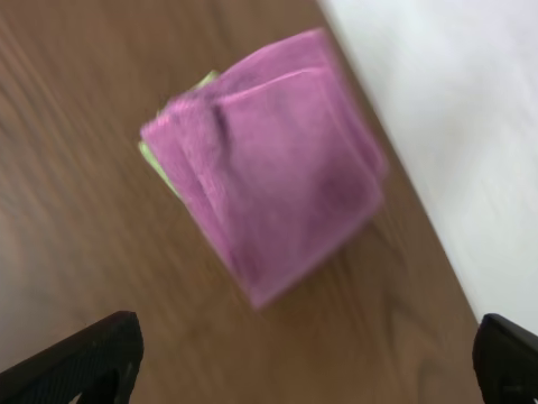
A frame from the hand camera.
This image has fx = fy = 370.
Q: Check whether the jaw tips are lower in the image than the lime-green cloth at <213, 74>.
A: yes
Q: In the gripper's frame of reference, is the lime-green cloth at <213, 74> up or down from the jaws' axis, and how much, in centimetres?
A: up: 3.1 centimetres
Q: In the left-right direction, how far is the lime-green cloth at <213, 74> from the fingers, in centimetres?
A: left: 8.4 centimetres
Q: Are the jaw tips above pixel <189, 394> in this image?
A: yes
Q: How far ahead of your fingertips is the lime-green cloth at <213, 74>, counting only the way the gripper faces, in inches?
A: 11.1 inches
